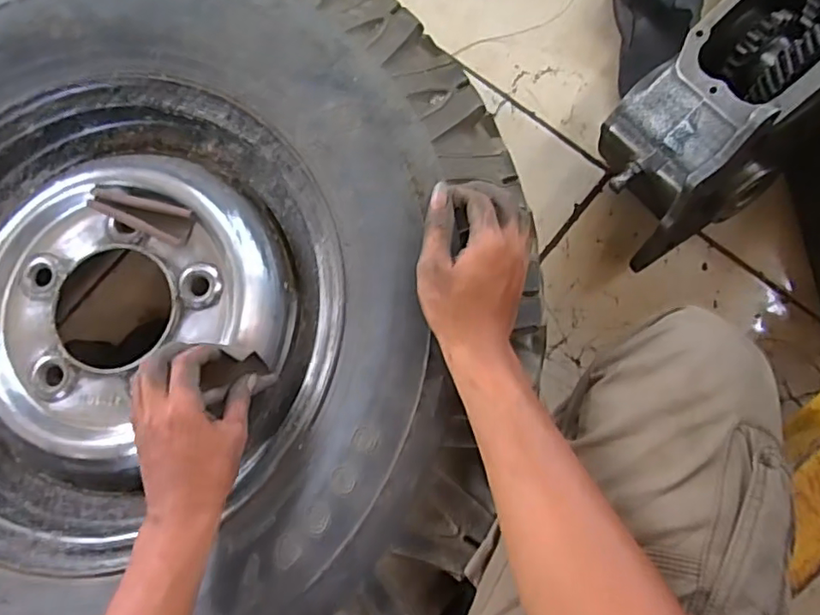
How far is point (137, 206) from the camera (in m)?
0.543
